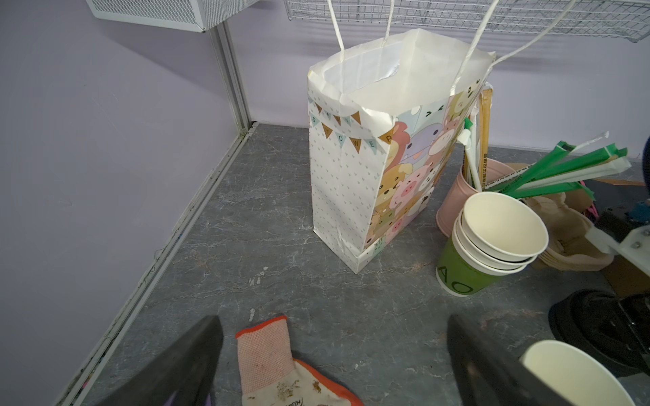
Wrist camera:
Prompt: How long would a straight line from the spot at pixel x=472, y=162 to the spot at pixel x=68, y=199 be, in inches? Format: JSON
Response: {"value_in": 21}

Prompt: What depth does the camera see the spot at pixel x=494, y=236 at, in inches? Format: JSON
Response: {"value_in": 12}

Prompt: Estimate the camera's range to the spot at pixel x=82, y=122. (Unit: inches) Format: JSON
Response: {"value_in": 12}

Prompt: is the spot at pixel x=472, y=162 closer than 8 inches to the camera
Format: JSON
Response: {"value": false}

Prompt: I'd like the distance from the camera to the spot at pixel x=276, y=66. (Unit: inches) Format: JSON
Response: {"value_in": 23}

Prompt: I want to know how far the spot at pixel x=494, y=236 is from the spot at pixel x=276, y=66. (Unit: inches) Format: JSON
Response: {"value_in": 23}

